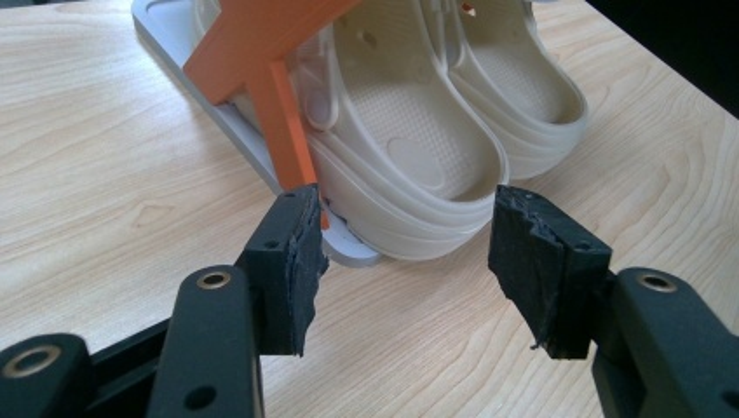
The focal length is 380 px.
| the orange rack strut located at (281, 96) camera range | 0.17 metres |
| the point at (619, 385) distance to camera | 0.06 metres |
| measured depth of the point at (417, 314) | 0.21 metres |
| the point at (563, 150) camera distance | 0.24 metres |
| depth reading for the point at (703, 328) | 0.06 metres |
